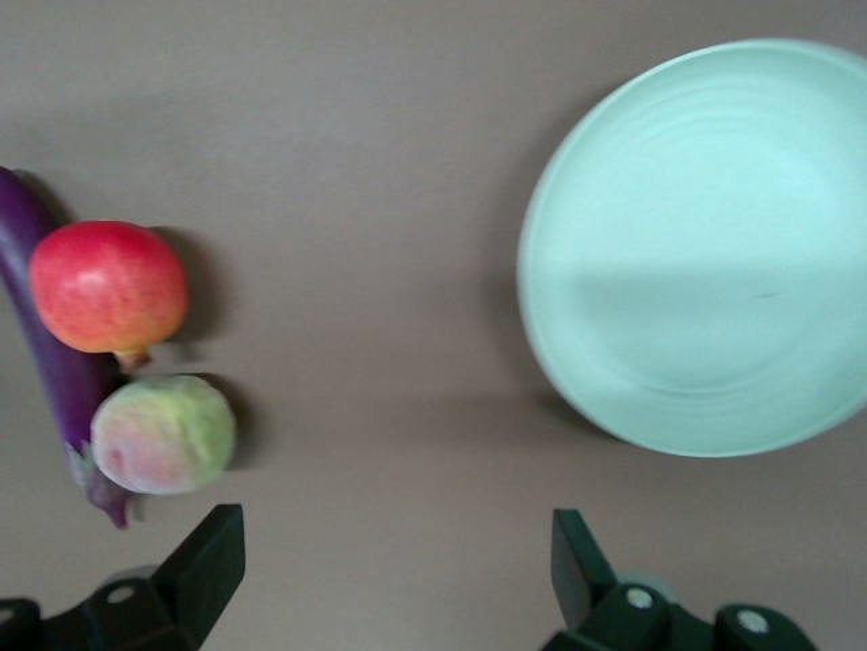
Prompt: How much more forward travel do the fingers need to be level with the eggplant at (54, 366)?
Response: Roughly 0.162 meters ahead of the tips.

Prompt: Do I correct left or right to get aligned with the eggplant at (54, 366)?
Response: left

